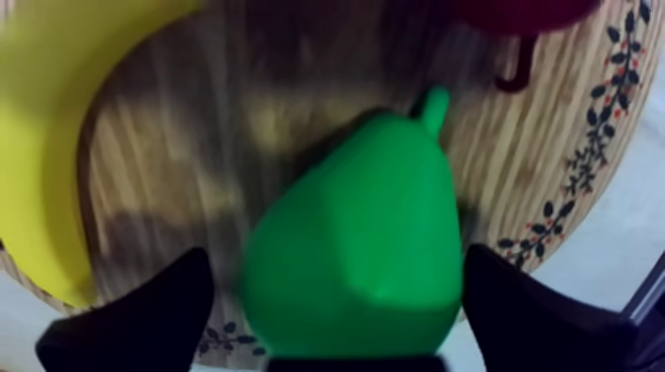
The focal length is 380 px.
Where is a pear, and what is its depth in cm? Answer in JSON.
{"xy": [361, 252], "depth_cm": 9.8}
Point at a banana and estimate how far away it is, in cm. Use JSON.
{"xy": [50, 148], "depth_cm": 9.4}
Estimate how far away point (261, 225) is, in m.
0.115
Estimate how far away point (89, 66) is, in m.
0.088
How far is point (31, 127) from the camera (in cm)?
8.7
